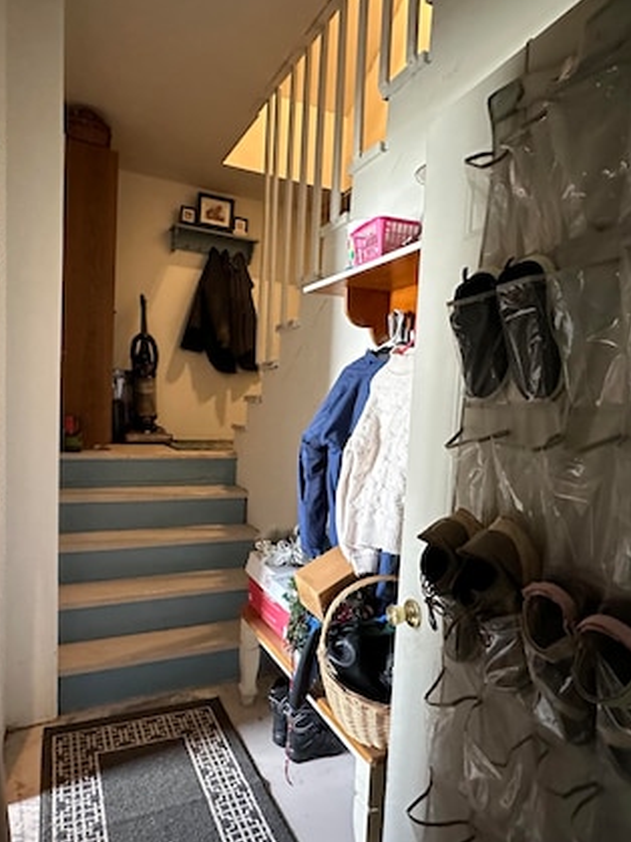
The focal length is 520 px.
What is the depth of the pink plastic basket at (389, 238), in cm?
144.3
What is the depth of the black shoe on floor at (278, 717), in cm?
189.8
